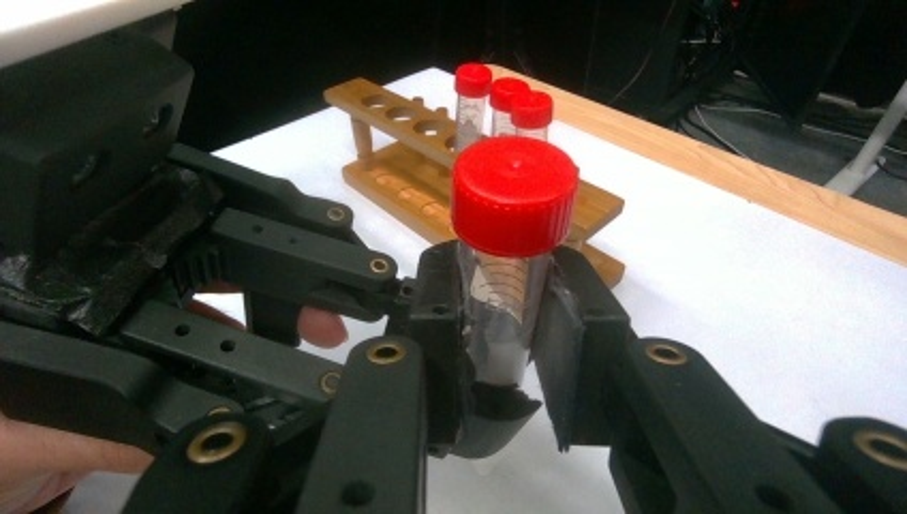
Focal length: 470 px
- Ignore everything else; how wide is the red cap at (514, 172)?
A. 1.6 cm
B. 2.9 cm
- A.
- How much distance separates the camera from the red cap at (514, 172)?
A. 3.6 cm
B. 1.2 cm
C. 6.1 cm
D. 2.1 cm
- C.
